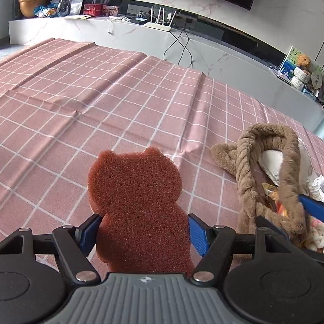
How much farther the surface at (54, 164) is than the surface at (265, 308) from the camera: 6.9 inches.
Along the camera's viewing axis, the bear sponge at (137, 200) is 5.2 inches out.
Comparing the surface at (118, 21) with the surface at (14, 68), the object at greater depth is the surface at (118, 21).
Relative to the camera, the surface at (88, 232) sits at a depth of 4.1 inches.
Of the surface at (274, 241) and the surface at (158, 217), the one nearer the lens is the surface at (274, 241).
